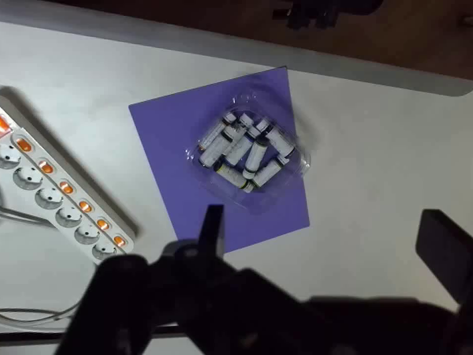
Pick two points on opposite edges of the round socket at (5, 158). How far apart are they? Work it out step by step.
True size ≈ 3.5 cm
Edges: (5, 144), (5, 168)
Size in the image = 168 − 144 = 24 px
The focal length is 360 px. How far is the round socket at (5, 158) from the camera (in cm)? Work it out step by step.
Distance from the camera = focal length × true size ÷ size in the image = 360 × 3.5 ÷ 24 = 52.5 cm
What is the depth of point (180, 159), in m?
0.617
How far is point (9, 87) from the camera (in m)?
0.508
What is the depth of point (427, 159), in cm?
74.6
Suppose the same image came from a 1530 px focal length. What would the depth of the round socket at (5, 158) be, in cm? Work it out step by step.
Distance from the camera = focal length × true size ÷ size in the image = 1530 × 3.5 ÷ 24 = 223.1 cm
